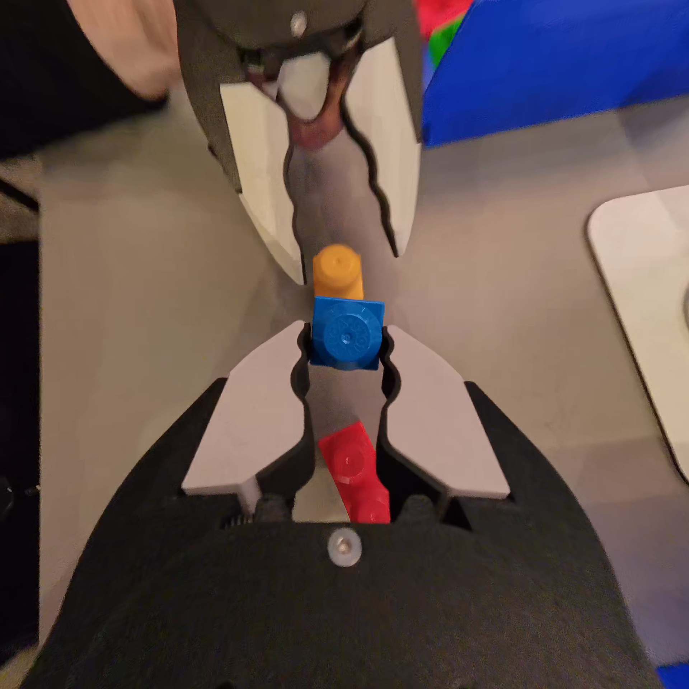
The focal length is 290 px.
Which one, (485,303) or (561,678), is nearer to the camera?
(561,678)

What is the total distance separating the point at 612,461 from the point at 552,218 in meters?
0.185

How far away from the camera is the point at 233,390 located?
0.089 m

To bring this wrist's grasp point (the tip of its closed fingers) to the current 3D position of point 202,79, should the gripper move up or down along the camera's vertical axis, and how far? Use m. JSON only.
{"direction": "up", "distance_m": 0.105}

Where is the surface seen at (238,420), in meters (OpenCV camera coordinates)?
(-0.029, 0.021, 0.079)

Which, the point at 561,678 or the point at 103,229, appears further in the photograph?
the point at 103,229

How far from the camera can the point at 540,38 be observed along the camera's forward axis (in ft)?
0.557

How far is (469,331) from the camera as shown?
8.55 inches

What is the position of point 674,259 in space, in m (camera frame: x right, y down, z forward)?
(0.252, -0.065, 0.220)

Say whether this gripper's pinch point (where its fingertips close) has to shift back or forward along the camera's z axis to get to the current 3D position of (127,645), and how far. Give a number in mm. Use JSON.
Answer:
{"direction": "back", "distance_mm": 105}

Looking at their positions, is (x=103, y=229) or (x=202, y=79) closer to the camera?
(x=202, y=79)

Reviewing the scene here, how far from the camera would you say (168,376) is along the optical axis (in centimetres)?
21.5

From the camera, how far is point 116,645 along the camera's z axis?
0.131 feet

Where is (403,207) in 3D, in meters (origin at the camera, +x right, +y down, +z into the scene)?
(0.031, -0.073, 0.155)

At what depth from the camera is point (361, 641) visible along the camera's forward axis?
4.1 cm

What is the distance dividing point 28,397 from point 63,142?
225mm

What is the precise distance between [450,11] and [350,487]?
15.42 inches

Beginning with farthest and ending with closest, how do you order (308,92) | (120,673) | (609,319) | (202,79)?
(609,319) → (308,92) → (202,79) → (120,673)

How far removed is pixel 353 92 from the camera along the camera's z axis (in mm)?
131

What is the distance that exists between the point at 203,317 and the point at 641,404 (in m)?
0.325

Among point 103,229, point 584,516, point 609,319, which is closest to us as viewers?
point 584,516

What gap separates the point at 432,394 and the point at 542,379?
6.61 inches

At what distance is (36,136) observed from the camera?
24.3cm

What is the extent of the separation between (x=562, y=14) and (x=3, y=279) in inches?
17.86

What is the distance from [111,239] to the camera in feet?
0.774

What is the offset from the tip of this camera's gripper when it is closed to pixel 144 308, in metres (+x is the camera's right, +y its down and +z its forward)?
(-0.156, -0.021, 0.080)

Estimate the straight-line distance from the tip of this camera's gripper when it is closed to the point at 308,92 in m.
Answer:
0.125
